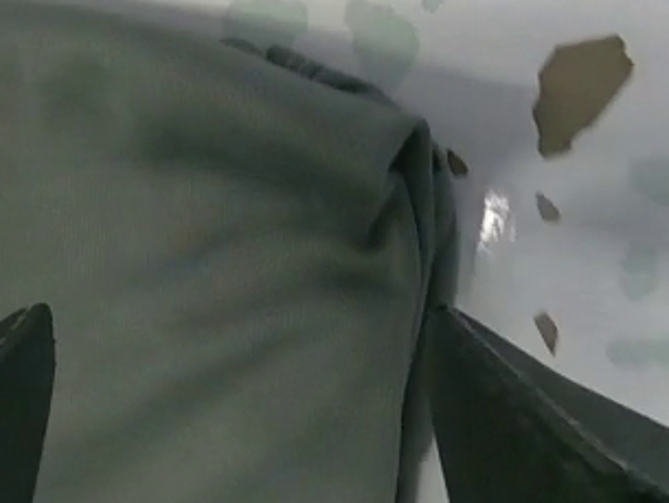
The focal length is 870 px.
**What distance separates the point at (334,172) from the camera?**
17.4 centimetres

**Does the point at (639,460) or the point at (567,249) sit farther from the camera?**
The point at (567,249)

**Need to know the nearer one: the point at (518,462) or the point at (224,367).**
The point at (518,462)

**How far into the scene is the point at (354,119), counting from the camera?**
17.1 centimetres

**What is the distance between the camera and the point at (205,9)?**
18.9 centimetres

**Measure how far the point at (354,119) and the point at (334,172) are from each other.**
1.1 centimetres

